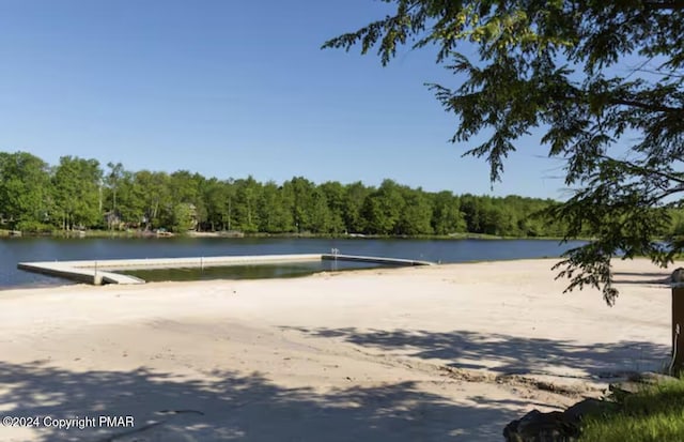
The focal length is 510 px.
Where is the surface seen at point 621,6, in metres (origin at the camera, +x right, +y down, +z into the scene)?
(1.60, -1.22, 2.91)

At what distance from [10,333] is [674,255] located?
9576mm

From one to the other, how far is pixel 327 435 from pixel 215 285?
50.0ft

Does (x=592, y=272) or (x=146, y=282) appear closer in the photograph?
(x=592, y=272)

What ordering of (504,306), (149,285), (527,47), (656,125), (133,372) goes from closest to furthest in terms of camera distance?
(527,47) → (656,125) → (133,372) → (504,306) → (149,285)

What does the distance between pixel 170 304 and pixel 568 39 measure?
12.0 m

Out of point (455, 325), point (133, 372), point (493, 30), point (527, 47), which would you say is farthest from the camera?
point (455, 325)

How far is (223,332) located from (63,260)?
33.3 m

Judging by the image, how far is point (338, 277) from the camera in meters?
22.7

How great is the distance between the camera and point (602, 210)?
364 centimetres

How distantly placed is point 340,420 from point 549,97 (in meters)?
3.16

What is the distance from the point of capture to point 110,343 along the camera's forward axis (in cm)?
788

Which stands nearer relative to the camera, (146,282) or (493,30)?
(493,30)

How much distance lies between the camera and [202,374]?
6.10m

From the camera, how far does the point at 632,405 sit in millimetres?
3420

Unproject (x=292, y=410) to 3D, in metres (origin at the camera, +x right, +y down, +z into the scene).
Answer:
(-0.47, 1.79, 4.80)

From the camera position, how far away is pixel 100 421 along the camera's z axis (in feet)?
14.5

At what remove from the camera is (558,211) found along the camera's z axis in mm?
3752

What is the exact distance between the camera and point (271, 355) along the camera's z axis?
7.16m

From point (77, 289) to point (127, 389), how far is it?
14.2 metres

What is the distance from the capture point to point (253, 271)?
3206cm

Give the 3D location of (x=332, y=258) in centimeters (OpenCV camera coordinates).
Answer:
(-77, 315, 4284)

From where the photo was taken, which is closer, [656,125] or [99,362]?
[656,125]
